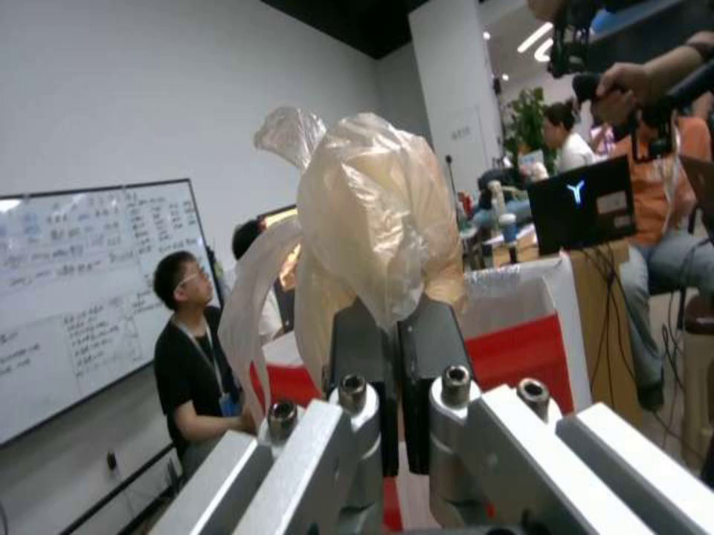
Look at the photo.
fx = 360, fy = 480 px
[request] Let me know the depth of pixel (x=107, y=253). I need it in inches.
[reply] roughly 81.6 in
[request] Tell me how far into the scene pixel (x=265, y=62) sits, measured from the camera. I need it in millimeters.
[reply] roughly 3371 mm
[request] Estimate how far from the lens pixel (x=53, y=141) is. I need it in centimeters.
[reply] roughly 195.5 cm
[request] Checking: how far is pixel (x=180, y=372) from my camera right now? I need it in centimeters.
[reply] roughly 164.4 cm
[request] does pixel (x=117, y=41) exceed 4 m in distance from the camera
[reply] no
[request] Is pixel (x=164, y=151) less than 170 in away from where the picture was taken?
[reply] yes
